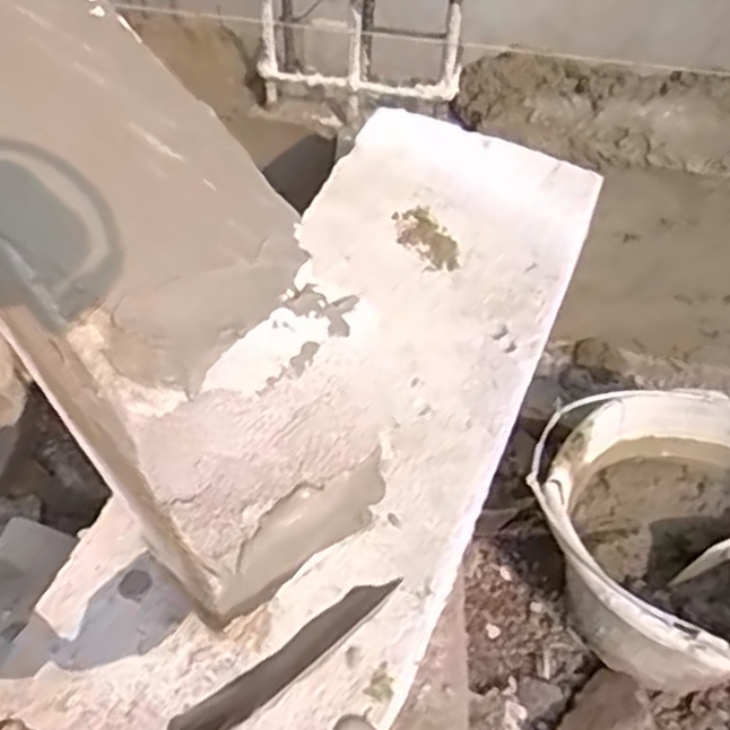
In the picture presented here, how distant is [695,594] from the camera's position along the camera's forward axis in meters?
0.776

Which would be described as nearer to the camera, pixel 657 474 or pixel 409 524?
pixel 409 524

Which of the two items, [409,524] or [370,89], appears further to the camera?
[370,89]

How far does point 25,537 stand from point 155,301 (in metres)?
0.508

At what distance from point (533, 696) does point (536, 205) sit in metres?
0.499

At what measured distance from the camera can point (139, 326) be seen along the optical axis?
0.945 feet

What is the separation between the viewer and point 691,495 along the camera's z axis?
82.0 centimetres

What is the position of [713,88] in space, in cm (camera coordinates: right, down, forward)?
(32.0, -25.4, 74.2)

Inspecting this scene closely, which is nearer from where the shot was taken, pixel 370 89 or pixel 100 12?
pixel 100 12

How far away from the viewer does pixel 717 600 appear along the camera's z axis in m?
0.768

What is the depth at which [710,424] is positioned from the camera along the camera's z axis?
2.652 feet

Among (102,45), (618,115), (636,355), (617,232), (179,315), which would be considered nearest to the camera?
(179,315)

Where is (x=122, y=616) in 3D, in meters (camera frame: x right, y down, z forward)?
(-0.126, 0.131, 0.441)

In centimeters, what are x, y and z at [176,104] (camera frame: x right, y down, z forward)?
(-7.7, -10.7, 33.4)

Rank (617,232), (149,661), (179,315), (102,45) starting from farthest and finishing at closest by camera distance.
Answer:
(617,232)
(149,661)
(102,45)
(179,315)

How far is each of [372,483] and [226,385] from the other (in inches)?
3.26

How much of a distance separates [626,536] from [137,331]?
2.001 ft

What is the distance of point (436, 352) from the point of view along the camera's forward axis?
0.537 m

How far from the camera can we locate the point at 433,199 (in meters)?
0.592

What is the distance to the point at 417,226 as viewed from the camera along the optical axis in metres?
0.581

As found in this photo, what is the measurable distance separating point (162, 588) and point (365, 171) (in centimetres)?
32.6

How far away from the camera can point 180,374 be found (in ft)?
0.929

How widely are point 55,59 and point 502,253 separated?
0.323 meters
